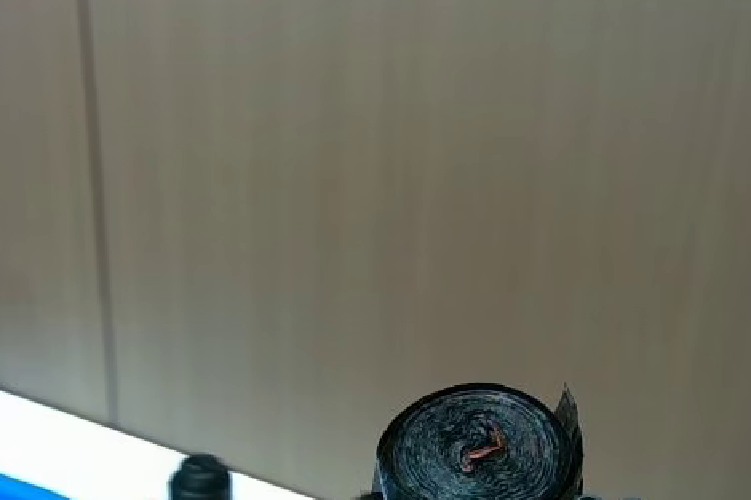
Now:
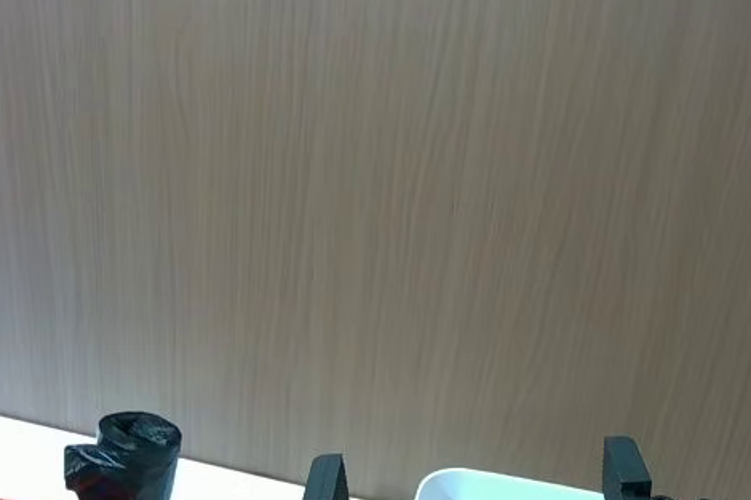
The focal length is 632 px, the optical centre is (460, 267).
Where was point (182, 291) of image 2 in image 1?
[399, 361]
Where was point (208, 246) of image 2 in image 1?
[426, 319]
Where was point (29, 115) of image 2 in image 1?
[270, 196]
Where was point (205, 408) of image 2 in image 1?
hidden
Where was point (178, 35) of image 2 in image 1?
[409, 119]
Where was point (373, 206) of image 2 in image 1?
[597, 283]
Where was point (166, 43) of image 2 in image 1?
[398, 127]
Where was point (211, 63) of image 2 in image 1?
[440, 144]
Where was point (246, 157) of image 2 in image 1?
[469, 233]
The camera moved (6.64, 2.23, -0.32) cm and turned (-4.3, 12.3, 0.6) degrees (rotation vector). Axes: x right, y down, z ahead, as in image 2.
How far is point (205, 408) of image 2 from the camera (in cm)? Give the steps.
In image 1: hidden, so can't triangulate
Depth by eye ≈ 55.8 cm
